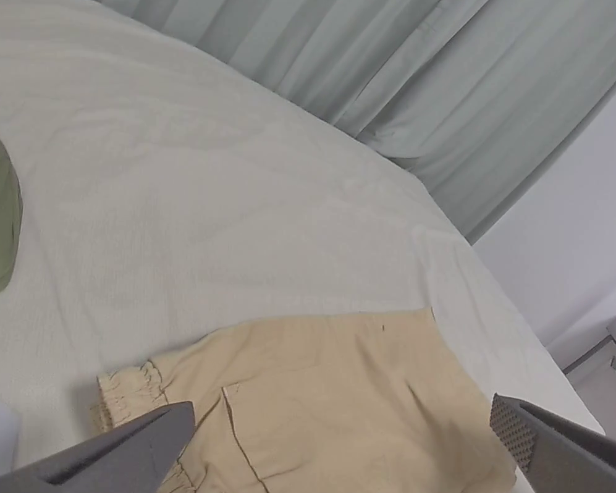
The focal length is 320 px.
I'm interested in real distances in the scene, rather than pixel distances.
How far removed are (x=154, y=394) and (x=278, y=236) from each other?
30.4 centimetres

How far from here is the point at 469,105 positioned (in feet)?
4.387

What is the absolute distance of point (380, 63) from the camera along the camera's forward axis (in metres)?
1.154

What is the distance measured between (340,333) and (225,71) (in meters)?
0.932

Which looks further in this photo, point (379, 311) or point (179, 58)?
point (179, 58)

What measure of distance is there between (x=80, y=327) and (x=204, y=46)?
1.083 metres

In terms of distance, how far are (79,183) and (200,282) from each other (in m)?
0.165

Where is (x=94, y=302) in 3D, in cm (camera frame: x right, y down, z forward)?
(-16.9, 4.4, 22.8)

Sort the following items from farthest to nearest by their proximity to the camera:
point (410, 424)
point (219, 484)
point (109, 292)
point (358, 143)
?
point (358, 143)
point (410, 424)
point (109, 292)
point (219, 484)

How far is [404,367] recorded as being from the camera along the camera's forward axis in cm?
36.3

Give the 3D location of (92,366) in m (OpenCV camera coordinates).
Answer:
(-0.152, 0.083, 0.195)

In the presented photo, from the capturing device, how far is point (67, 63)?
416 millimetres

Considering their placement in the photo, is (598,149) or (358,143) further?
(598,149)

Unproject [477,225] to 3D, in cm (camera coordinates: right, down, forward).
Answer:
(114.6, -14.2, 199.4)

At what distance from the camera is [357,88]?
1.221 m

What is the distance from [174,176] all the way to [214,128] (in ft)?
0.710

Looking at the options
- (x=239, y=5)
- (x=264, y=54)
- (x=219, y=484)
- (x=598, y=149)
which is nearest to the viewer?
(x=219, y=484)

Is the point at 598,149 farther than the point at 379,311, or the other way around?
the point at 598,149

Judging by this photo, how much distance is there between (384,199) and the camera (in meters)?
0.912

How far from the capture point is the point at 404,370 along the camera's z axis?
35.7cm

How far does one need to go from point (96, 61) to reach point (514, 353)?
3.551ft

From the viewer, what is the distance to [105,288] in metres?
0.242

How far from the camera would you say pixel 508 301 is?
1039 mm
